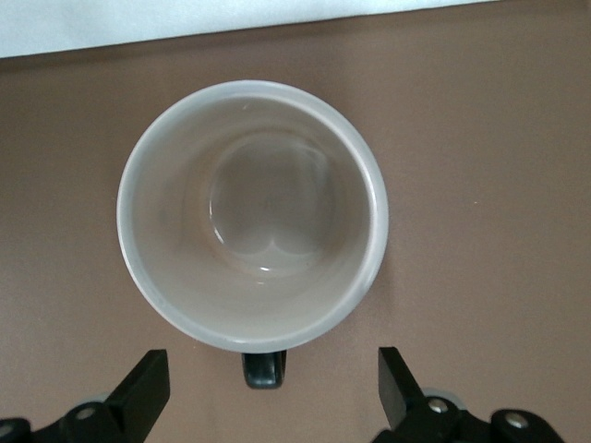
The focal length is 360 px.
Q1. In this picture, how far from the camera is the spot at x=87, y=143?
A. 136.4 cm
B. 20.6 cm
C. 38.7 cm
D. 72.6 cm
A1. B. 20.6 cm

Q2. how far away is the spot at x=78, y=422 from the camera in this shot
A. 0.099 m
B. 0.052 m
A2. A. 0.099 m

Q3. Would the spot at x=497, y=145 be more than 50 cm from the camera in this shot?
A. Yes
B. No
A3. B. No

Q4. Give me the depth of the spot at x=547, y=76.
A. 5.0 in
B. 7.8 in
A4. B. 7.8 in

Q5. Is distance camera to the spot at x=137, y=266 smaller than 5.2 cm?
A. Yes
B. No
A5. B. No

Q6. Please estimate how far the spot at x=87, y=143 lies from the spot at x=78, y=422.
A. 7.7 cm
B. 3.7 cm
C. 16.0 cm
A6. C. 16.0 cm

